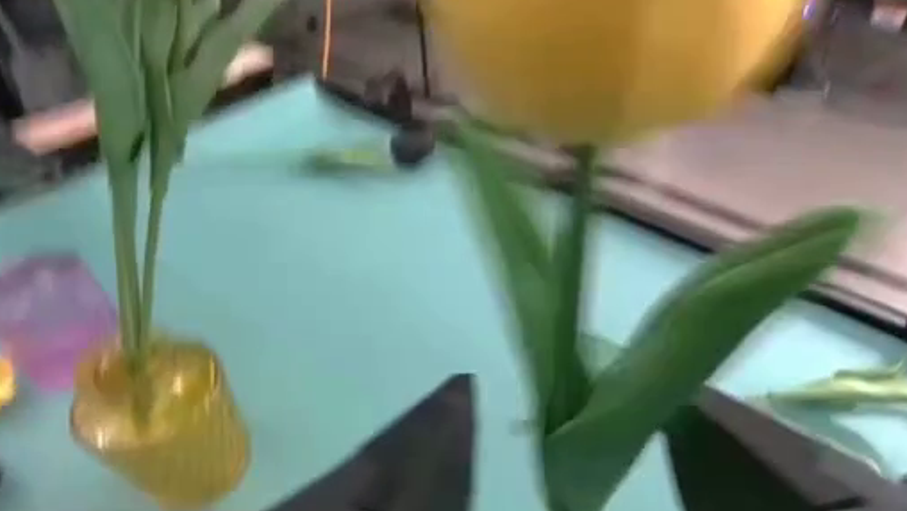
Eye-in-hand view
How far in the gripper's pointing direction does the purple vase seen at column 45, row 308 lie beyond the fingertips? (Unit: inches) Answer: 9.6 inches.
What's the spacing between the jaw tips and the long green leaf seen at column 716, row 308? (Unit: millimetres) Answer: 35 millimetres.
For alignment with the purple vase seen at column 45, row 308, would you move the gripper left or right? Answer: Left.
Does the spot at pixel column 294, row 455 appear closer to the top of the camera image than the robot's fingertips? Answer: No.
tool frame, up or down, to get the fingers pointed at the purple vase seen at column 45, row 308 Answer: Down.
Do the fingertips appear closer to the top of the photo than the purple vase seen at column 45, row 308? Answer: No.
